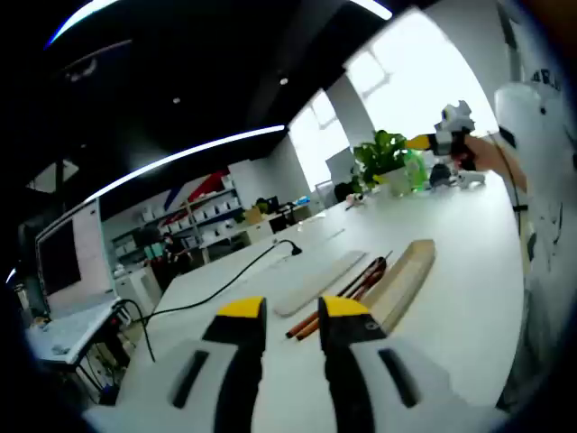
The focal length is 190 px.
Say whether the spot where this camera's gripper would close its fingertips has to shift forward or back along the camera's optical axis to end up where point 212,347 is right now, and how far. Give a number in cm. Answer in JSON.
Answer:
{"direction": "back", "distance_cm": 7.0}

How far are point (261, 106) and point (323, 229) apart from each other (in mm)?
3119

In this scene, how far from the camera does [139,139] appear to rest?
2267 mm

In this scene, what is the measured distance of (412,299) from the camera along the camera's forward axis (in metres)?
0.210

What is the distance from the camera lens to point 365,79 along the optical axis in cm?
219.9

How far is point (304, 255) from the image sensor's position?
646 millimetres

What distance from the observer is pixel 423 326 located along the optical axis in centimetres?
15.4

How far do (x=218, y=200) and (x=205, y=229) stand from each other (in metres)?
0.860

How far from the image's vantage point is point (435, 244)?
1.123ft

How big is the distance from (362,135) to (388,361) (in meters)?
3.102

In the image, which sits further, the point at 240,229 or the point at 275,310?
the point at 240,229

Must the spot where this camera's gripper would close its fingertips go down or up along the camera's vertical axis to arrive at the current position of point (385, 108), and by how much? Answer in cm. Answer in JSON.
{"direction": "up", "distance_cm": 156.3}

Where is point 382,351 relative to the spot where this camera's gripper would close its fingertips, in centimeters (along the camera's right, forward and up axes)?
(3.8, -7.0, -0.4)

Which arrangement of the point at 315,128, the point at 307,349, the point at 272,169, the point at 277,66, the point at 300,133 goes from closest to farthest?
the point at 307,349 < the point at 277,66 < the point at 315,128 < the point at 300,133 < the point at 272,169

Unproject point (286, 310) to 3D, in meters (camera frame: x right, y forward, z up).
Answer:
(-0.013, 0.310, -0.174)

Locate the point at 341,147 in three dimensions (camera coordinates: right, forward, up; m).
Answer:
(0.870, 3.222, 1.219)

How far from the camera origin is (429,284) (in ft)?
0.735

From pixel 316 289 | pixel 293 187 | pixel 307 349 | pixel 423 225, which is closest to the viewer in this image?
pixel 307 349

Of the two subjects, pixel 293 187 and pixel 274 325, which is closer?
pixel 274 325

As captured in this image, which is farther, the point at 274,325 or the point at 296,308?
the point at 296,308

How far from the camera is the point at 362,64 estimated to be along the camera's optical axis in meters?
2.093

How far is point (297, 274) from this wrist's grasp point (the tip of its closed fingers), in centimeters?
38.0

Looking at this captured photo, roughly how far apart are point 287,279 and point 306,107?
3.995 m

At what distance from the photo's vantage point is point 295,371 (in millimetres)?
161

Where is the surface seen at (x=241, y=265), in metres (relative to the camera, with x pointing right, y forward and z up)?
(-0.224, 0.766, -0.220)

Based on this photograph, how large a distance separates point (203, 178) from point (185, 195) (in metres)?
0.712

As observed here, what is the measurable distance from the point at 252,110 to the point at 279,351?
3.754 metres
